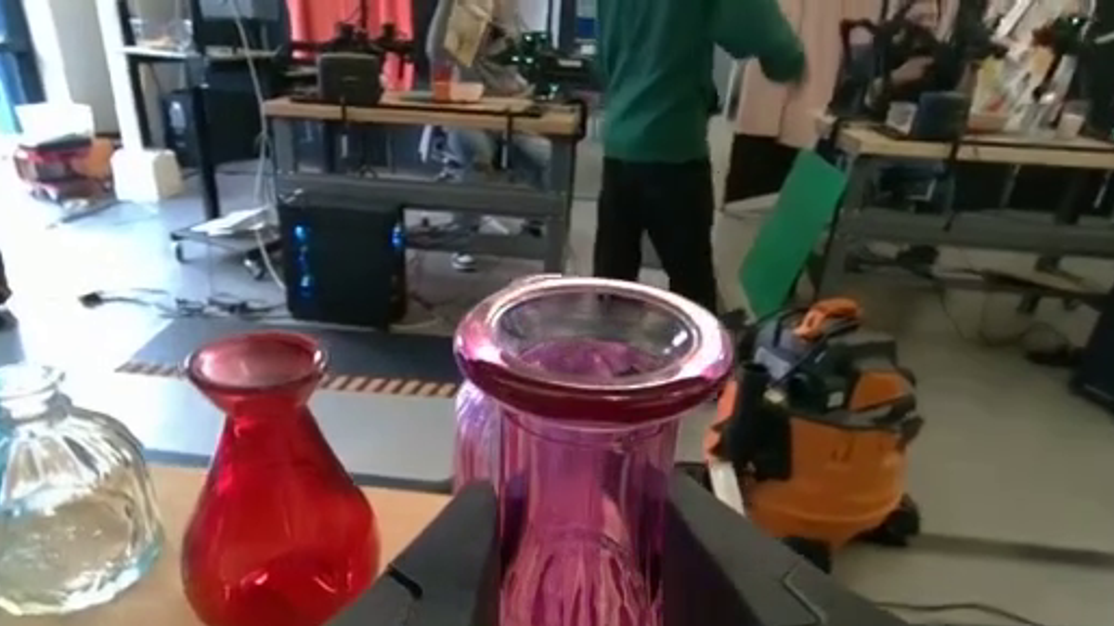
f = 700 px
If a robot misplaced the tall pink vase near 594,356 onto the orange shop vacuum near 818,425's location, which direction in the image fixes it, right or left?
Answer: left
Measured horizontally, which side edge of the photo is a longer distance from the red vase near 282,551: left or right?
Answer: right
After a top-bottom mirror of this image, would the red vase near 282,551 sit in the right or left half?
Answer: left
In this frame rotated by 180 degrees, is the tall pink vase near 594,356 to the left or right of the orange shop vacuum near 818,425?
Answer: right
